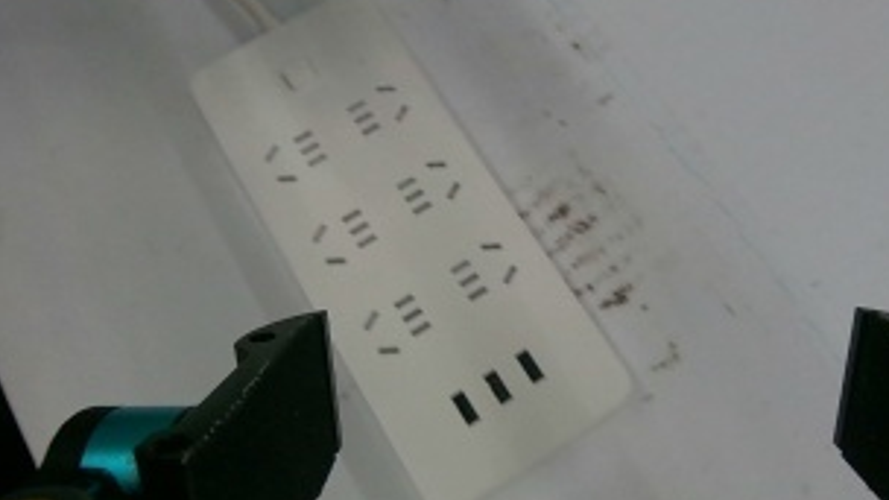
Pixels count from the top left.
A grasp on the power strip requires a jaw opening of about nine centimetres.
